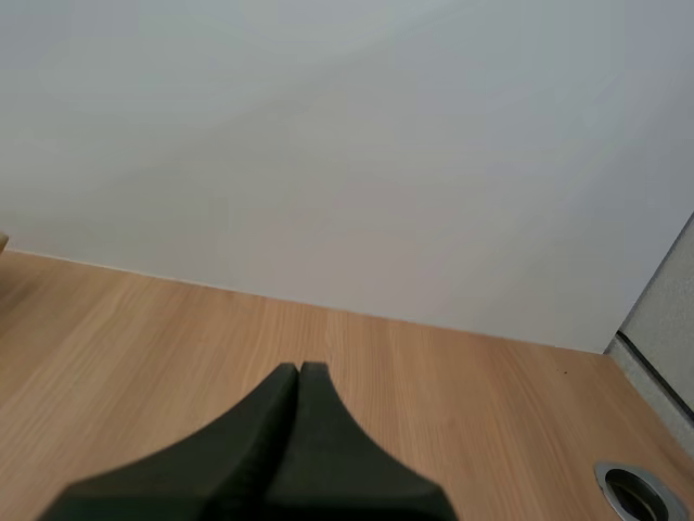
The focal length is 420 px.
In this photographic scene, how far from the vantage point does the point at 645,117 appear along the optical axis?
0.44 m

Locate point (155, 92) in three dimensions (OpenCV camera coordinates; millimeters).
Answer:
(-203, -180, 436)

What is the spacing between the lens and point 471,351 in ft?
1.81

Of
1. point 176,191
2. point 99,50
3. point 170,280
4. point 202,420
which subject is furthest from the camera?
point 170,280

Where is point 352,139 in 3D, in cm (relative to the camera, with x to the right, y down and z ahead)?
(0.4, -13.7, 45.8)

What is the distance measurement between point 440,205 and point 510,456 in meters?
0.28

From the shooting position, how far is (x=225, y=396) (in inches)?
16.14

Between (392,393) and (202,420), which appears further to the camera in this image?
(392,393)

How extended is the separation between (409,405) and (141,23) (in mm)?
470

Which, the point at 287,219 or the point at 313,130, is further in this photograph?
the point at 287,219

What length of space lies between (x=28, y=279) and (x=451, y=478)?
52.3 cm

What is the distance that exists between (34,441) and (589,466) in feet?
1.68

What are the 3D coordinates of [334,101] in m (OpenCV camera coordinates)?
(-0.016, -0.171, 0.438)

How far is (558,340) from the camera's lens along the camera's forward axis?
0.60 m

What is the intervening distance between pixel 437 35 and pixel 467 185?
0.16m

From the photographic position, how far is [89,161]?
0.48 meters

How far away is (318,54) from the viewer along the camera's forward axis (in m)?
0.42

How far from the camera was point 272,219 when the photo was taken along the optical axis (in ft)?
1.67

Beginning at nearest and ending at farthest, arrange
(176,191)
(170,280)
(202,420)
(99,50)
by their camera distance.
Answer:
(202,420)
(99,50)
(176,191)
(170,280)

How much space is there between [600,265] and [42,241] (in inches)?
28.10

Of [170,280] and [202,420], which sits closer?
[202,420]

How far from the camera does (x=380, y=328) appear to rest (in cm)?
55.4

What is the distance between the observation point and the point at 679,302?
0.51m
